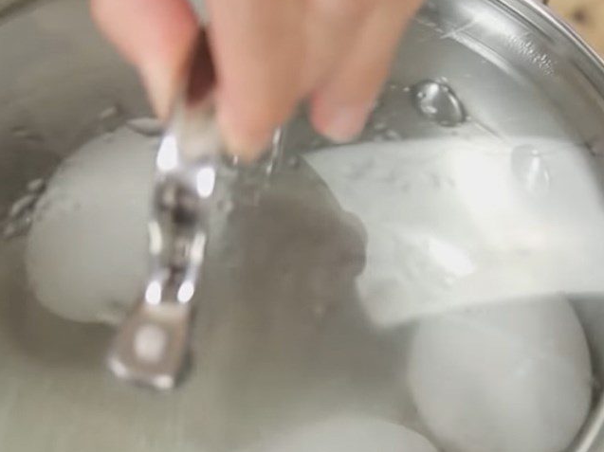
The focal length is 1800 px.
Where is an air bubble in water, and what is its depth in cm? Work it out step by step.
Pixel: (438, 103)
Edges: (412, 85), (463, 121)
Span in the image = √((463 − 412)² + (121 − 85)²) = 62 px
Real span ≈ 1.7 cm
Depth = focal length × real span / span in the image = 1800 × 1.7 / 62 = 49.4 cm
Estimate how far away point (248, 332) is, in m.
0.442
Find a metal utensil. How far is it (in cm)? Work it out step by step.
Pixel: (173, 235)
Edges: (148, 383), (205, 33)
Span in the image = √((205 − 148)² + (383 − 33)²) = 355 px
Real span ≈ 7.4 cm
Depth = focal length × real span / span in the image = 1800 × 7.4 / 355 = 37.5 cm
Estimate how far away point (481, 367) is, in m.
0.439
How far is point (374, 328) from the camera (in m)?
0.445
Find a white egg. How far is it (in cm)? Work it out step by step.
Pixel: (93, 228)
Edges: (68, 317), (123, 128)
Span in the image = √((123 − 68)² + (317 − 128)²) = 197 px
Real span ≈ 5.0 cm
Depth = focal length × real span / span in the image = 1800 × 5.0 / 197 = 45.7 cm
